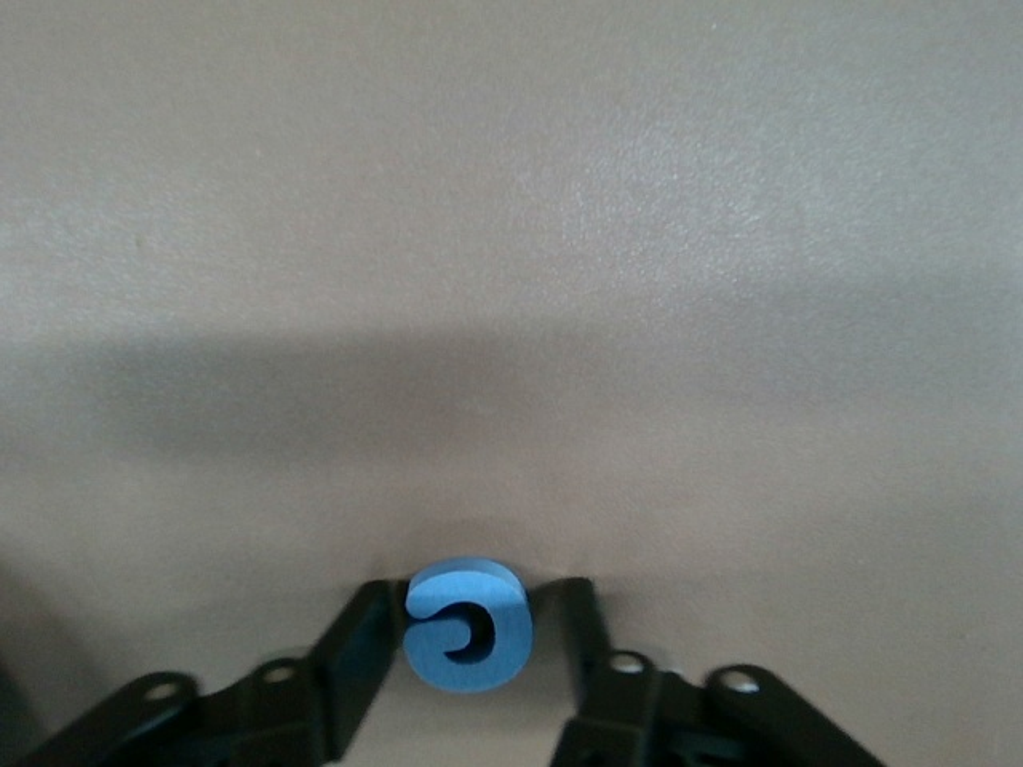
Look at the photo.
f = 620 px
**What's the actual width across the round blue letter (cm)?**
3.0cm.

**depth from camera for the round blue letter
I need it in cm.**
14.8cm.

